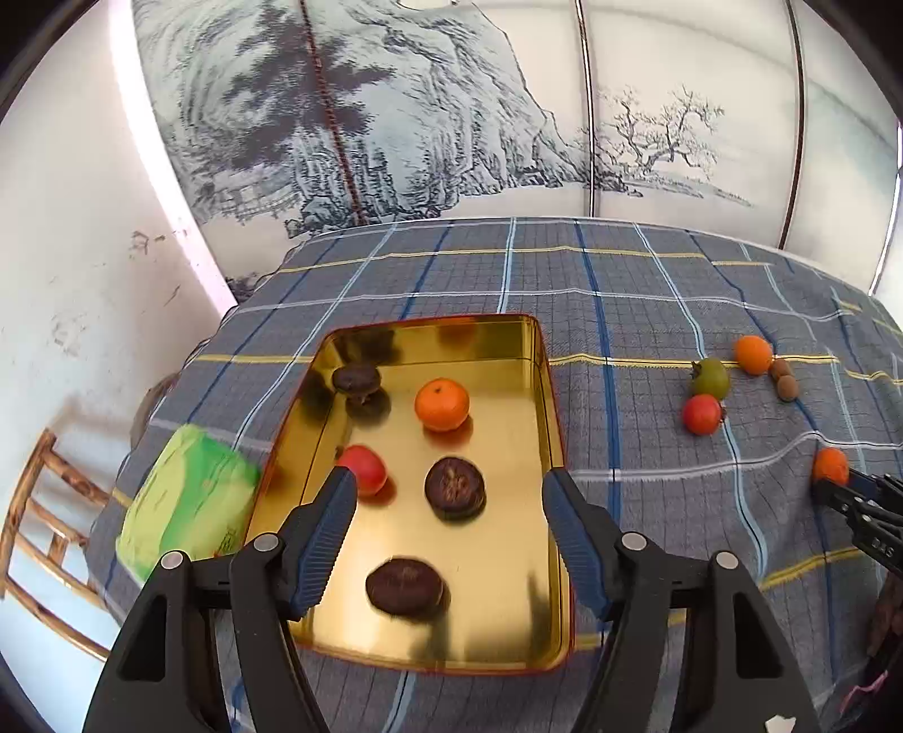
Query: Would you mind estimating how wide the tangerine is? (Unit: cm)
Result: 3.9 centimeters
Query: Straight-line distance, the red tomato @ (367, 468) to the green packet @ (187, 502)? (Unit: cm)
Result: 13.1 centimeters
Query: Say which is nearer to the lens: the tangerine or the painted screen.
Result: The tangerine
